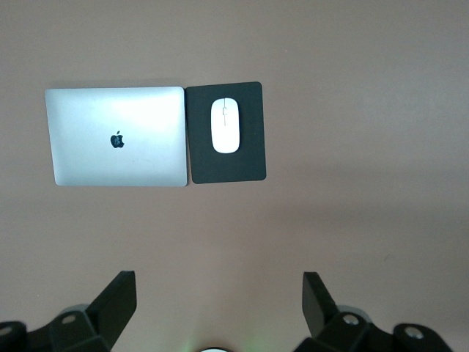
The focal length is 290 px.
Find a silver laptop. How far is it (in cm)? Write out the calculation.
Location: (116, 136)
Edges: (50, 138), (185, 136)
Size in pixels = √((185 - 50)² + (138 - 136)²) = 135 px
Physical size ≈ 30.4 cm
Distance = focal length · physical size / size in pixels = 290 · 30.4 / 135 = 65.3 cm
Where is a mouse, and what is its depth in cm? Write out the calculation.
Location: (225, 111)
Edges: (225, 97), (225, 152)
Size in pixels = 152 - 97 = 55 px
Physical size ≈ 11.5 cm
Distance = focal length · physical size / size in pixels = 290 · 11.5 / 55 = 60.6 cm
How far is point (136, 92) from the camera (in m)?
0.595
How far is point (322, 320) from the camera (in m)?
0.117
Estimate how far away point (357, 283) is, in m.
0.656
